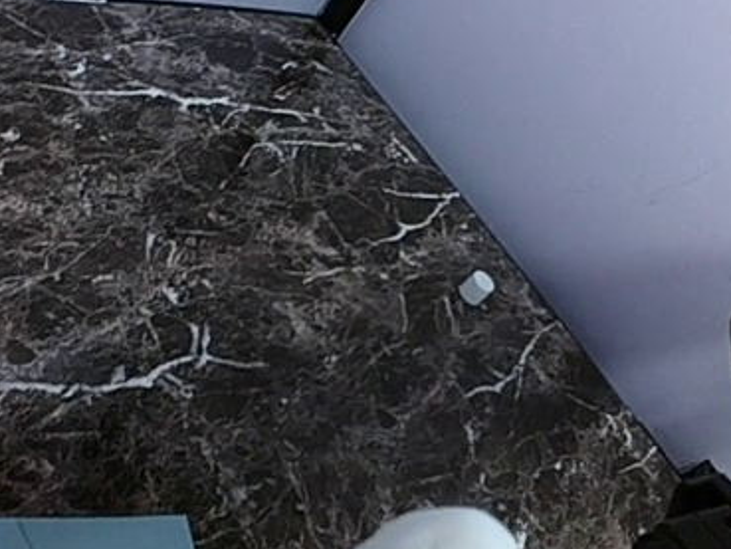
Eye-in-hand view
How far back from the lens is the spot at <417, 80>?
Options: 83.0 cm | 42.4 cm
83.0 cm
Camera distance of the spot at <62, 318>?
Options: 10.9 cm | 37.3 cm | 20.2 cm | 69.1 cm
37.3 cm
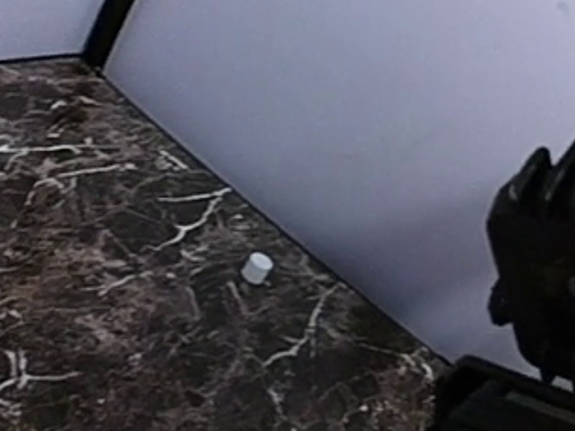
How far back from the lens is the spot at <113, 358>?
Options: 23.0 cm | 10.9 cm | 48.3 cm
48.3 cm
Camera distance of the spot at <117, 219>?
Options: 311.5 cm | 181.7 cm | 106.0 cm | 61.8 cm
61.8 cm
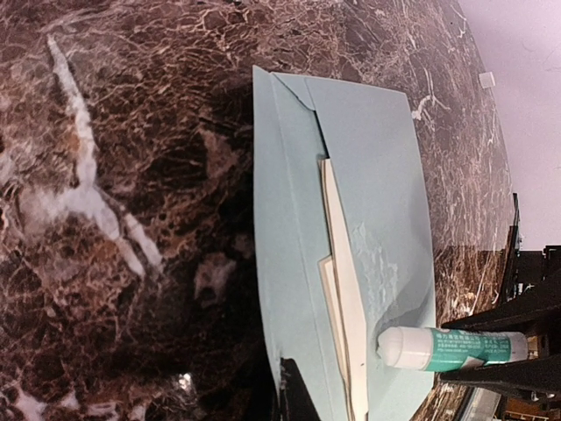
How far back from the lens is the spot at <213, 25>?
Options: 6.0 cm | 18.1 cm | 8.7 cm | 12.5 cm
8.7 cm
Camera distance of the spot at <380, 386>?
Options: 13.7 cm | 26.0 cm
13.7 cm
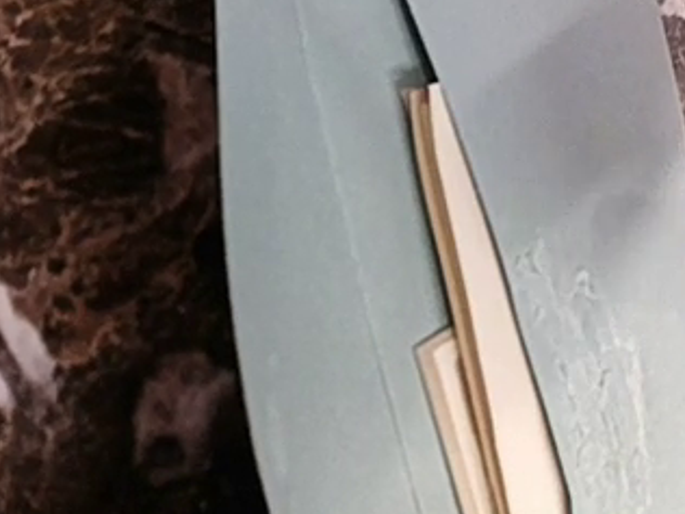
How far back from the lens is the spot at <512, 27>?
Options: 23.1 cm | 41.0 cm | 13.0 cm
13.0 cm
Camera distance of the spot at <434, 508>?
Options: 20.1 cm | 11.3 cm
11.3 cm
